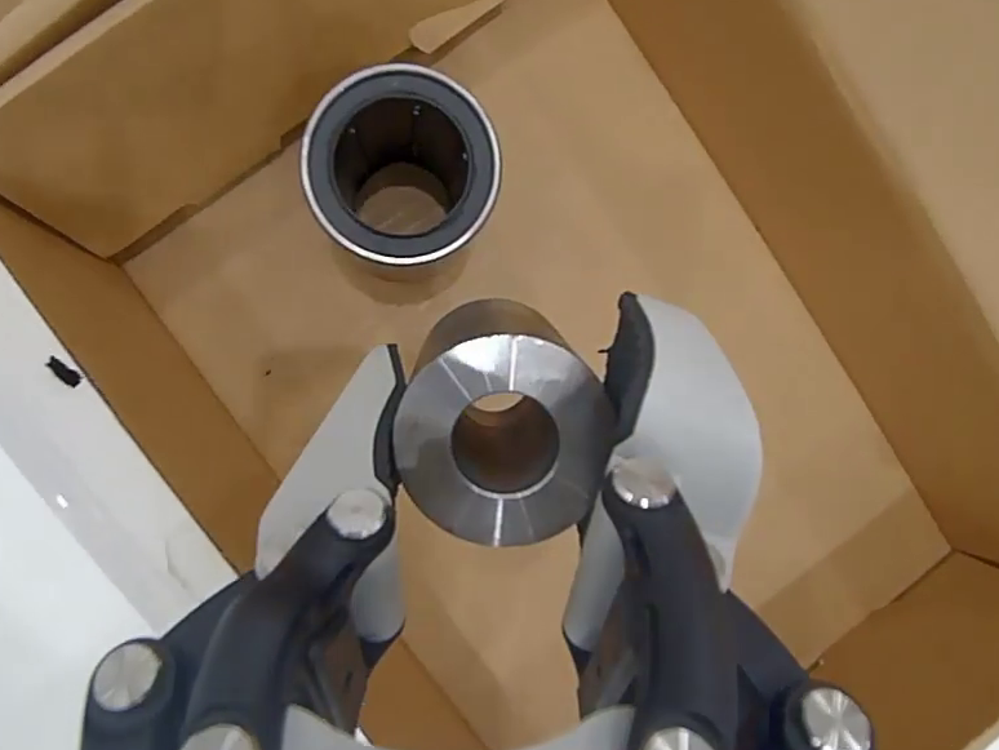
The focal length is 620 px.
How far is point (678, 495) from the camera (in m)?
0.086
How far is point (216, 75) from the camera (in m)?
0.177
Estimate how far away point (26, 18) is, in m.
0.147
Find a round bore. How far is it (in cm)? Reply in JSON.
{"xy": [398, 145], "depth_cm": 19.1}
